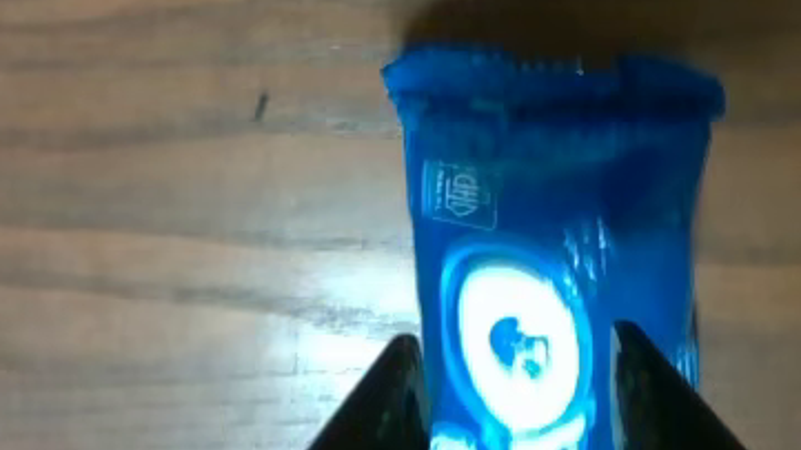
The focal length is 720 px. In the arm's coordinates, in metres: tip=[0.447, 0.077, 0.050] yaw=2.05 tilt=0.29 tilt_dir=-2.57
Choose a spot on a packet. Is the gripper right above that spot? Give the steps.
Packet: pixel (555, 151)
Going straight down, the gripper lands at: (499, 343)
Gap right in the image ≈ 0.008 m
Gap up in the image ≈ 0.028 m
Image right, in the arm's axes = (cos(yaw), sin(yaw)) = (cos(2.05), sin(2.05)) = (-0.461, 0.887)
Image up, in the arm's axes = (-sin(yaw), cos(yaw)) = (-0.887, -0.461)
Move = gap right × image right + gap up × image up = 0.008 × (-0.461, 0.887) + 0.028 × (-0.887, -0.461) = (-0.029, -0.006) m
Goal = tip + move = (0.447, 0.077) + (-0.029, -0.006) = (0.418, 0.071) m
Length of the move = √((-0.029)² + (-0.006)²) = 0.030 m
Lined up (within 0.02 m)? 0.030 ≥ 0.02, so no
